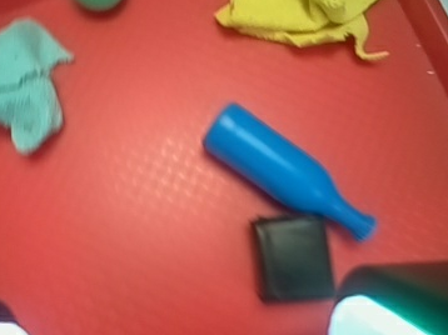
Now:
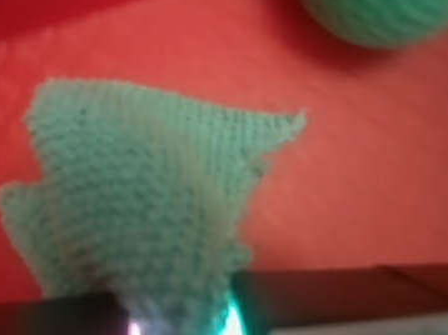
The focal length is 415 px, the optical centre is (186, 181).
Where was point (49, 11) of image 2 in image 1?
[7, 4]
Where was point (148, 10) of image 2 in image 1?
[40, 3]
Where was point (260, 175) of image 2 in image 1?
[74, 53]
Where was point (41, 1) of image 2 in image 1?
[4, 1]
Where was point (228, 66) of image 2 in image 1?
[66, 19]
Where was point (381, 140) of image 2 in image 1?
[119, 41]
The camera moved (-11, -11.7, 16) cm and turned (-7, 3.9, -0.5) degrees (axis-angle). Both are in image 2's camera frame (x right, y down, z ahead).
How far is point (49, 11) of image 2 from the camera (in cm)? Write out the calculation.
Same point in image 1: (7, 4)
Lens distortion: too large to triangulate
Depth: about 9.4 cm
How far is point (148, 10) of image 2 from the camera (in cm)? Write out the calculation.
Same point in image 1: (40, 3)
Lens distortion: too large to triangulate
Depth: about 9.8 cm
